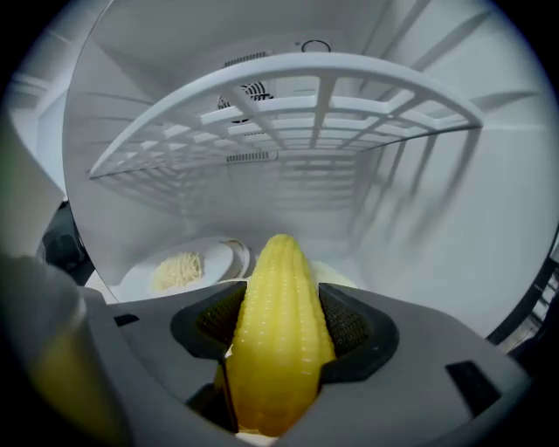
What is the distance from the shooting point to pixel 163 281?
0.347 ft

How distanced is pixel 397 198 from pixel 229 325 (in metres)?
0.150

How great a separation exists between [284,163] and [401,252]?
0.567 ft

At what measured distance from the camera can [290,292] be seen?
0.260 ft

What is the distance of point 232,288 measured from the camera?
0.262ft

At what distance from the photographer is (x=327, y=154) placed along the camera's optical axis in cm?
16.6

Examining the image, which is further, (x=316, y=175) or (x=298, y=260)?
(x=316, y=175)

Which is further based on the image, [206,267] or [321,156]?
[321,156]

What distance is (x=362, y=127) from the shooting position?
62 millimetres

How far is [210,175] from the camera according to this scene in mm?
214

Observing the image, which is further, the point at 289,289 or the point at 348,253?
the point at 348,253

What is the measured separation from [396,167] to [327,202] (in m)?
0.109

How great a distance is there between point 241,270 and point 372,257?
14.7cm

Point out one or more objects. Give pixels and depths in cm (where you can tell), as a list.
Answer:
- yellow corn cob (278, 328): 5.7 cm
- wire shelf (296, 113)
- open white fridge (385, 227): 9.9 cm

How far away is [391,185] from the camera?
8.9cm

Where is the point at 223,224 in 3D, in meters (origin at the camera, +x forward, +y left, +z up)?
(0.241, 0.109, -0.011)

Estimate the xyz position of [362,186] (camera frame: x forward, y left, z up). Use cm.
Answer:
(14.3, -10.1, 4.0)

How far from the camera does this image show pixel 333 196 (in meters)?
0.181
